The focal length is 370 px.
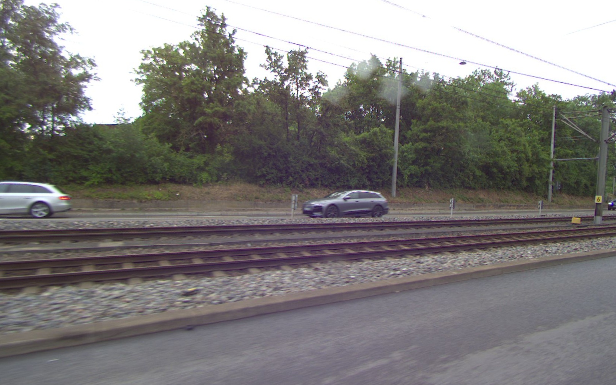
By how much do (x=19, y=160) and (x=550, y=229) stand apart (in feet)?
85.2

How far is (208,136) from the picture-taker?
2541cm

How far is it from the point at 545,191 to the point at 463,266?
4721 centimetres

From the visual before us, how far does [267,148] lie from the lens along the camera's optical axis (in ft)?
84.0

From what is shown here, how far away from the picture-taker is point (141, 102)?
34.4m

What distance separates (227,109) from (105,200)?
894cm

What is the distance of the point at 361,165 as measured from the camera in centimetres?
3016

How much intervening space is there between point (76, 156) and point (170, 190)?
209 inches

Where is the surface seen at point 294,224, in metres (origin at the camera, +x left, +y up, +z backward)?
(0.51, -1.13, -13.58)

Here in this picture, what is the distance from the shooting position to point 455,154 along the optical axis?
1384 inches

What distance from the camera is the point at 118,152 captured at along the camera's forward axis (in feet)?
67.8

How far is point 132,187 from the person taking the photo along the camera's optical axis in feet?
69.6

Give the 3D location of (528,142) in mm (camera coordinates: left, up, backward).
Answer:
(-25976, 5694, -43176)

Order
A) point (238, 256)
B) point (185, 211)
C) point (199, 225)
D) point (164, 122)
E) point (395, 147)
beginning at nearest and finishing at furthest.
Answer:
point (238, 256)
point (199, 225)
point (185, 211)
point (164, 122)
point (395, 147)

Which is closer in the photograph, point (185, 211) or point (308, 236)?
point (308, 236)

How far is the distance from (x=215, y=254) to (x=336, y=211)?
10.6m

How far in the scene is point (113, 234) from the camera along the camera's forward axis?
9273 millimetres

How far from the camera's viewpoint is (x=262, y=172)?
26.2 m

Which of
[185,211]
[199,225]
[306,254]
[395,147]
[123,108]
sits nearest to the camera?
[306,254]

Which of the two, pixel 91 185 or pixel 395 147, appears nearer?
pixel 91 185

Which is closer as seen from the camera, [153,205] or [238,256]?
[238,256]

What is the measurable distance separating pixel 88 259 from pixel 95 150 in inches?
636

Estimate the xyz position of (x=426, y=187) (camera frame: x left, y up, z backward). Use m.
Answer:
(-11.11, 0.41, -34.19)
